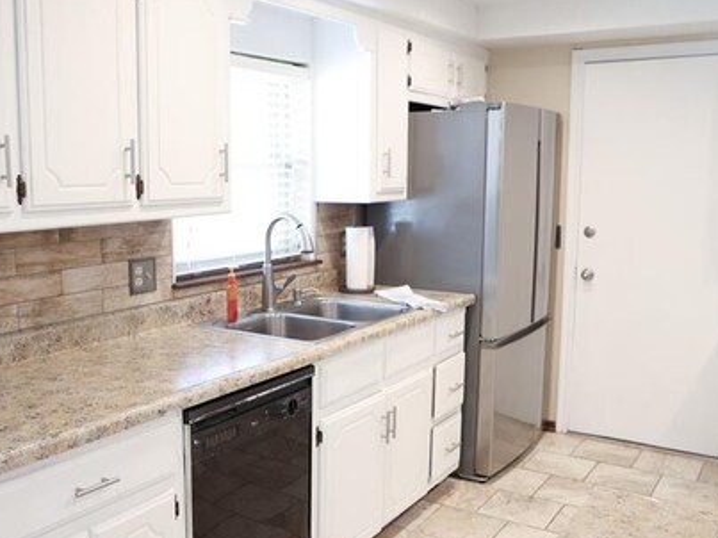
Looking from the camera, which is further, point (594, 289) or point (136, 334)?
point (594, 289)

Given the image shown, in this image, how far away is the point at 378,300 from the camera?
3449 mm

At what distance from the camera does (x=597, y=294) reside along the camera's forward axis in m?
4.38

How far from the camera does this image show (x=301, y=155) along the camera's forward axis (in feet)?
11.6

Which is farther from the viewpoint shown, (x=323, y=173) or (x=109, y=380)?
(x=323, y=173)

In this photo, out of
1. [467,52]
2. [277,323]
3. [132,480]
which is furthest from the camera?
[467,52]

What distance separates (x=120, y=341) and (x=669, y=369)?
2.97 m

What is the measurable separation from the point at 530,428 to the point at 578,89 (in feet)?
5.91

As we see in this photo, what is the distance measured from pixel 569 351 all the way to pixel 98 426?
10.7 ft

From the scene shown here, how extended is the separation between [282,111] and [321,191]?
392 mm

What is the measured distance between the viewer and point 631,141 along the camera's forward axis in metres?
4.22

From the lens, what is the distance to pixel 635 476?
155 inches

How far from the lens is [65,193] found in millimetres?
1995

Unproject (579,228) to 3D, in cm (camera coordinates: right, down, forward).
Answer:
(118, -21, 437)

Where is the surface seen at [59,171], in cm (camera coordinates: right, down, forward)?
(-78, -25, 198)

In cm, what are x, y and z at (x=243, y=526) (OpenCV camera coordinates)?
(-34, 76, 227)

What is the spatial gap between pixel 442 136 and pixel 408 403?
1.26m

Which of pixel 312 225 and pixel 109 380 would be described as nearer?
pixel 109 380

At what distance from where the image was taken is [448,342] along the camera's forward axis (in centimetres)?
347

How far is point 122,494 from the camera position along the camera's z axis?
1825 millimetres

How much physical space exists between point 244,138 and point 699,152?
2320 millimetres

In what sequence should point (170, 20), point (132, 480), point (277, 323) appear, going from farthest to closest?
point (277, 323), point (170, 20), point (132, 480)

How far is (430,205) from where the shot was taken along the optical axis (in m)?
3.70
